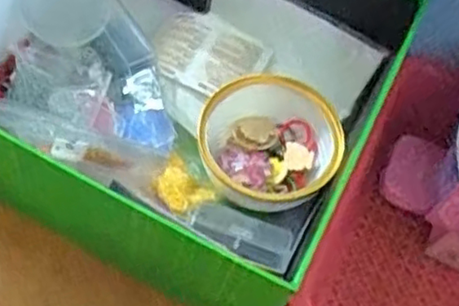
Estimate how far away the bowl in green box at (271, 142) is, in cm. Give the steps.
Edge pixels: (196, 140), (345, 140)
Real size ~ 10.7 cm
Size in pixels = 345 - 196 = 149 px
Focal length ~ 650 px
Depth = focal length * real size / size in pixels = 650 * 10.7 / 149 = 46.7 cm
